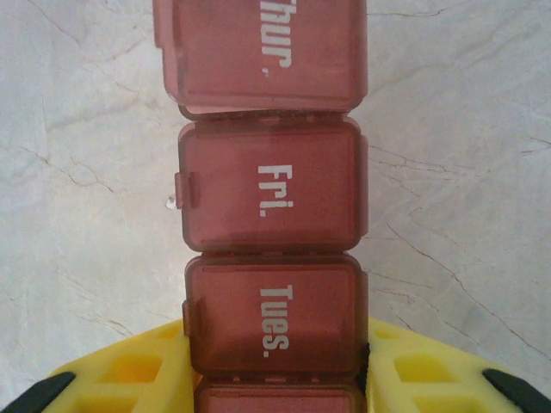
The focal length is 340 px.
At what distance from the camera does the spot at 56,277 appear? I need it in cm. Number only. 18.4
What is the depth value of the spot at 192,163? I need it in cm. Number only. 7.2
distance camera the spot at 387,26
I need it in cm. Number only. 12.3
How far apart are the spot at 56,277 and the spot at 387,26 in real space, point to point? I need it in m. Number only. 0.202
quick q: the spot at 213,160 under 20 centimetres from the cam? yes
